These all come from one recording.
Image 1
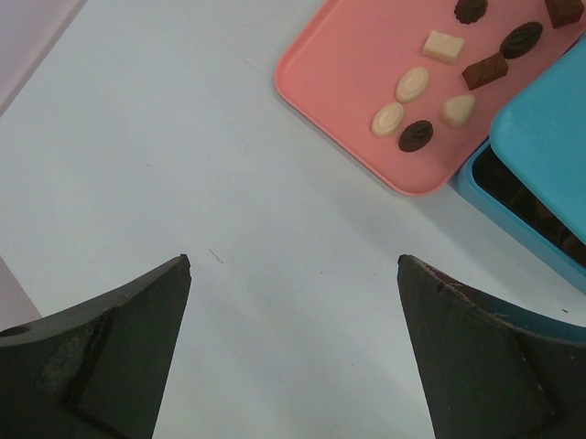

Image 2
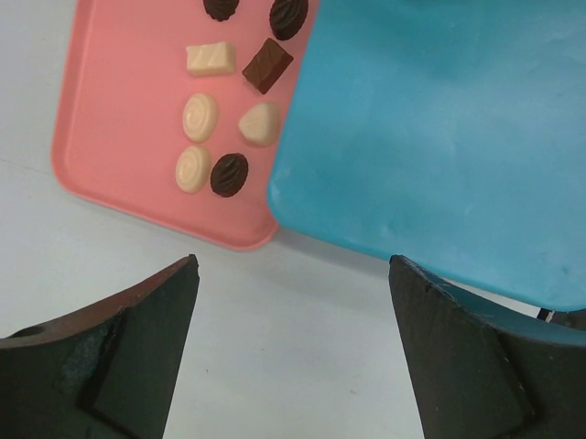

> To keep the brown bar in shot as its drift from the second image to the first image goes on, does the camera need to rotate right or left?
Right
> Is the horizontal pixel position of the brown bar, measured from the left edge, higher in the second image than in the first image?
No
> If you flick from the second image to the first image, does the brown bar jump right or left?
Right
